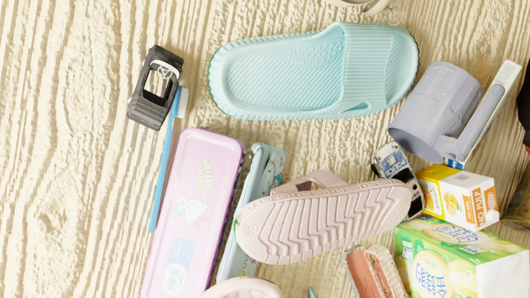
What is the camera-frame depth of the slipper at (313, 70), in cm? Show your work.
Edge pixels: (207, 73), (417, 69)
True size across the line of sight ≈ 24.4 cm
Size in pixels = √((417 - 207)² + (73 - 69)²) = 210 px
Focal length ≈ 570 px
Distance from the camera = focal length × true size / size in pixels = 570 × 24.4 / 210 = 66.2 cm
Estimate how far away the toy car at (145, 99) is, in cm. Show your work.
Edge pixels: (169, 51), (142, 124)
True size across the line of sight ≈ 8.1 cm
Size in pixels = √((169 - 142)² + (124 - 51)²) = 78 px
Distance from the camera = focal length × true size / size in pixels = 570 × 8.1 / 78 = 59.2 cm
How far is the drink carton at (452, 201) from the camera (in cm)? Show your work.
Edge pixels: (421, 187), (499, 207)
True size across the line of sight ≈ 10.6 cm
Size in pixels = √((499 - 421)² + (207 - 187)²) = 81 px
Distance from the camera = focal length × true size / size in pixels = 570 × 10.6 / 81 = 74.6 cm
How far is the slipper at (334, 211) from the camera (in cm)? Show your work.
Edge pixels: (237, 242), (404, 183)
True size across the line of sight ≈ 21.5 cm
Size in pixels = √((404 - 237)² + (242 - 183)²) = 177 px
Distance from the camera = focal length × true size / size in pixels = 570 × 21.5 / 177 = 69.2 cm
